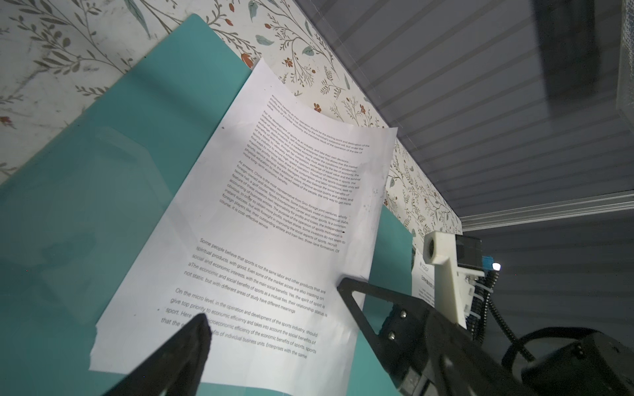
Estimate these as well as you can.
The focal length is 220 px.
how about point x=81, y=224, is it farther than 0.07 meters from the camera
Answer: yep
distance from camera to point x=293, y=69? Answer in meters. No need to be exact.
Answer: 0.32
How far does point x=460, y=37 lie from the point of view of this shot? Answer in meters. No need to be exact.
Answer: 0.40
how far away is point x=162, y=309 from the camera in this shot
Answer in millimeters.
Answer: 160
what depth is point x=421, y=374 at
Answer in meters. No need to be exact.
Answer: 0.17
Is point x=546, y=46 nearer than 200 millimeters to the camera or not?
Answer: nope
